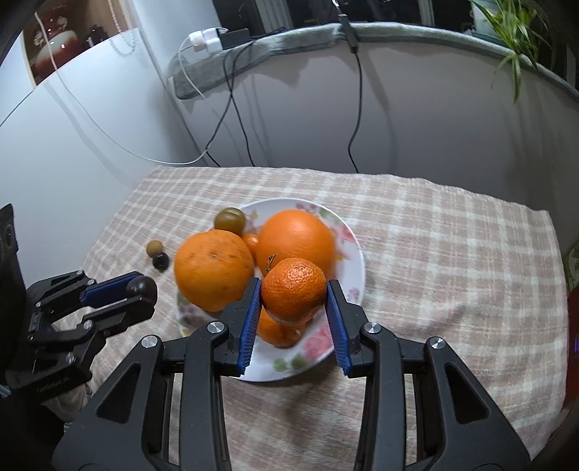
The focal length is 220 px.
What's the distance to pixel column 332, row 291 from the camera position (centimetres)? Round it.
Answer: The depth is 11 cm.
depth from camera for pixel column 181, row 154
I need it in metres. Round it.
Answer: Maybe 0.57 m.
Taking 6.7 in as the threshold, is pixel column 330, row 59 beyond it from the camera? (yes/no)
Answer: yes
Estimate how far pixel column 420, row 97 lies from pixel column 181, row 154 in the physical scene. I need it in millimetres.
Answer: roughly 610 mm
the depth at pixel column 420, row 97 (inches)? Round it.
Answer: 11 in from the camera.
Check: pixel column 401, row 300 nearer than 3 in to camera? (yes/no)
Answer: no
